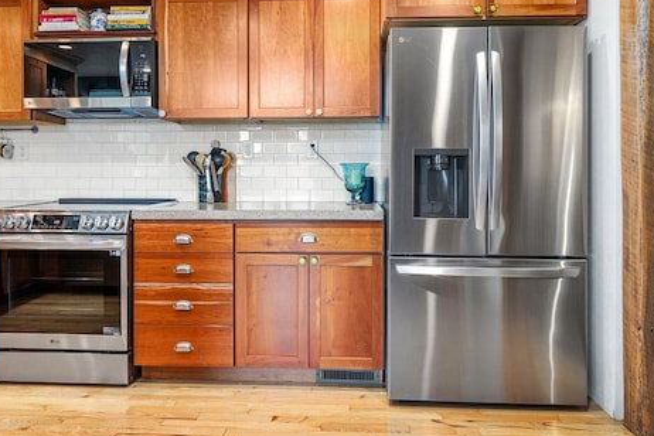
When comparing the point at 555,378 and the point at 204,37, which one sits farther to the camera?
the point at 204,37

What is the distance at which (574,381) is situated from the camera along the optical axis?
2556mm

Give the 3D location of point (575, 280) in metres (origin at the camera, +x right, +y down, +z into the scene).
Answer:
(1.15, 0.29, 2.51)

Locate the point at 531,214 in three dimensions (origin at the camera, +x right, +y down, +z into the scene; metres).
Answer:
(0.95, -0.02, 2.51)

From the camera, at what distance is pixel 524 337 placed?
255 cm

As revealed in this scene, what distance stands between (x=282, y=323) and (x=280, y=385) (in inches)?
13.8

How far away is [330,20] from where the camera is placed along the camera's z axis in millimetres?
2983

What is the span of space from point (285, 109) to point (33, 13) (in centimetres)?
157

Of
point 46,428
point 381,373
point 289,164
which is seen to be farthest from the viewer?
point 289,164

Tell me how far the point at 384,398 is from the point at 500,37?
1832 mm

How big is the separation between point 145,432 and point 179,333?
0.58m

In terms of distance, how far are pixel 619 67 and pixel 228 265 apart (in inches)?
81.1

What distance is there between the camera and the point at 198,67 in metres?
3.05

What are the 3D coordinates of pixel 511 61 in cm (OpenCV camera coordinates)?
(86, -73, 246)

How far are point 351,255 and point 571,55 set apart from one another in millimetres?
1404

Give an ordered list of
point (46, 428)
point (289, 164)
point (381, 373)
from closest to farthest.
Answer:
point (46, 428) → point (381, 373) → point (289, 164)

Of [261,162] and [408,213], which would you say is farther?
[261,162]

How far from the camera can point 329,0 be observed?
2977 millimetres

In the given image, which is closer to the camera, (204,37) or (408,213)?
(408,213)

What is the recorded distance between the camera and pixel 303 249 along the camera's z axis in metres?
2.76

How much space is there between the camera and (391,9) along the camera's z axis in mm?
2622

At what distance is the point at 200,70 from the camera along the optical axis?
10.00 ft

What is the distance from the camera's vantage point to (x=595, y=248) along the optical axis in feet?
8.50
